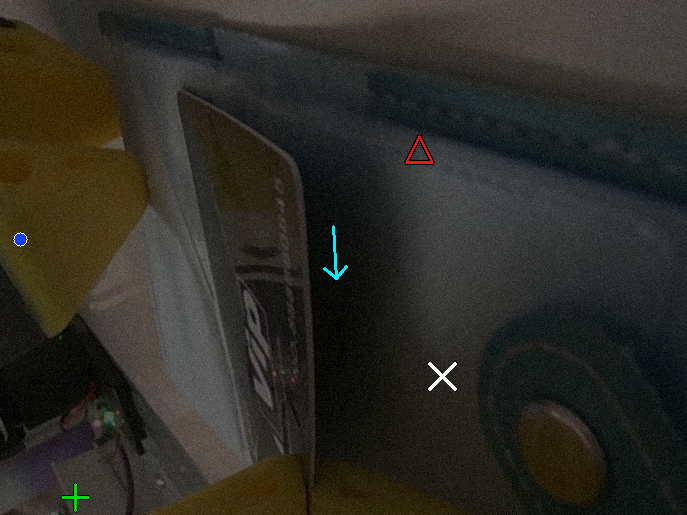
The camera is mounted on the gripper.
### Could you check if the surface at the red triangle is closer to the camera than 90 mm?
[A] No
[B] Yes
B

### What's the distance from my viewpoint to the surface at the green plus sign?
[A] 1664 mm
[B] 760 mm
B

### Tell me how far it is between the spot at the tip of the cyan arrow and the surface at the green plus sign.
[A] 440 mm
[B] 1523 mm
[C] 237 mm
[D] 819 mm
D

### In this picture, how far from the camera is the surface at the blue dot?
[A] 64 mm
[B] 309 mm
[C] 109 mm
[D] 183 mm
C

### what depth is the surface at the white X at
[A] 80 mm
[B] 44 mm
A

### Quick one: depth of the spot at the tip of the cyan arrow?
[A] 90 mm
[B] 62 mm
A

